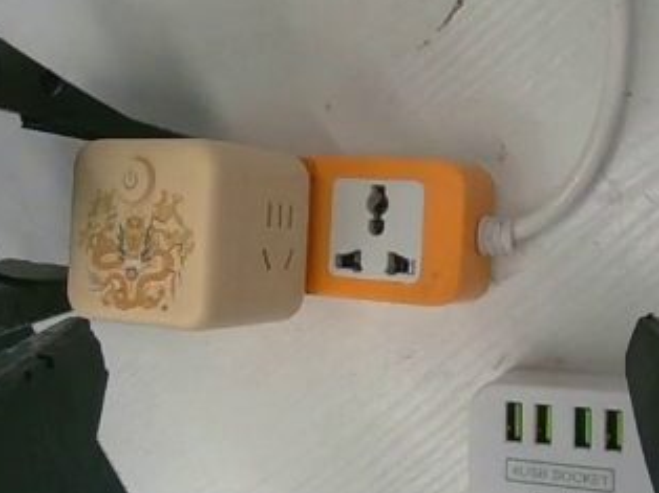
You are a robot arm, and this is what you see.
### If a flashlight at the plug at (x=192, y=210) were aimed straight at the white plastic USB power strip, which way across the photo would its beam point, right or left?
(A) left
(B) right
(B) right

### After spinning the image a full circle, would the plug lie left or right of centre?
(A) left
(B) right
(A) left

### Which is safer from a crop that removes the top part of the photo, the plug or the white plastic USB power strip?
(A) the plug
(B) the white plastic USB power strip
(B) the white plastic USB power strip

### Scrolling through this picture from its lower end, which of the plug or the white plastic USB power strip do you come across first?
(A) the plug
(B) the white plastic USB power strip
(B) the white plastic USB power strip

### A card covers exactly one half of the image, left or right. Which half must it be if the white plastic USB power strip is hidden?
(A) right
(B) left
(A) right

